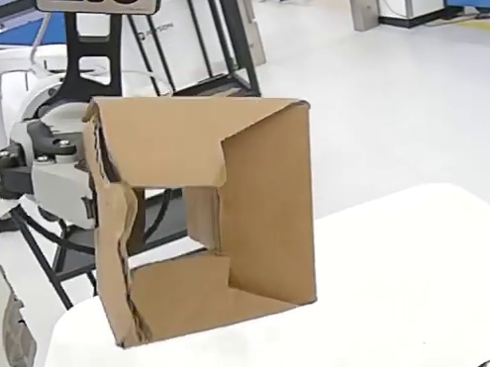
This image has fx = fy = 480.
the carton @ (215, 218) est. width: 3.1 inches
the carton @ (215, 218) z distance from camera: 7.0 inches
